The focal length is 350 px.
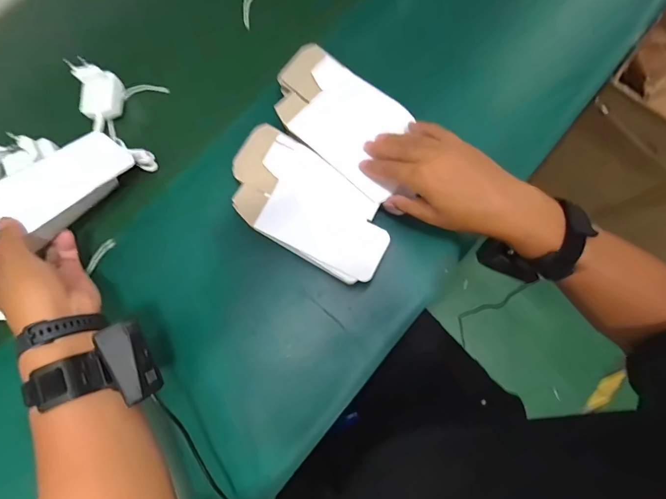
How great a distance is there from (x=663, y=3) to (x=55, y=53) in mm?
920

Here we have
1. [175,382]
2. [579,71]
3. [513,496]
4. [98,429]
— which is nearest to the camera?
[98,429]

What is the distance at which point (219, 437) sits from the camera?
1.270 ft

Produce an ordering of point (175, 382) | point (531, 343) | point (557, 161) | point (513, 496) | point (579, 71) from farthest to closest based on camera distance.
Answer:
1. point (531, 343)
2. point (557, 161)
3. point (579, 71)
4. point (175, 382)
5. point (513, 496)

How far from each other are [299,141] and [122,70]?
46.1 centimetres

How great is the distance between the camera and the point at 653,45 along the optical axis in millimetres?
640

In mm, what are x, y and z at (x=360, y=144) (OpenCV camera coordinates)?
(33, -122, 403)

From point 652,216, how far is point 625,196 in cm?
6.2

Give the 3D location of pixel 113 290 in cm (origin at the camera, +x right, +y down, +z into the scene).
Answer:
(-25.7, 4.8, 41.8)

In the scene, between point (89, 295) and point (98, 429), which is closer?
point (98, 429)

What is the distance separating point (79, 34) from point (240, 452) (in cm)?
69.8

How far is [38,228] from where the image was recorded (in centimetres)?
36.5

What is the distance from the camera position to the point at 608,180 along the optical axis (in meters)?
0.731

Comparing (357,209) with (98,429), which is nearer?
(98,429)

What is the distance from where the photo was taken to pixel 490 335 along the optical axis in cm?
137.8

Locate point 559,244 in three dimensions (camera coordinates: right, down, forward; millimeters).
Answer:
(203, -5, 302)

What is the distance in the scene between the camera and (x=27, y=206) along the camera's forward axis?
0.373 m

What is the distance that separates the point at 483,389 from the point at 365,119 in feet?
1.362

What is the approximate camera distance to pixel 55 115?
61.4 cm

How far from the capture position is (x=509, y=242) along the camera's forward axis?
32.1cm

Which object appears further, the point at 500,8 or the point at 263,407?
the point at 500,8

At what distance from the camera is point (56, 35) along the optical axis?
1.909 ft

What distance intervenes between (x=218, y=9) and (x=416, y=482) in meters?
0.802
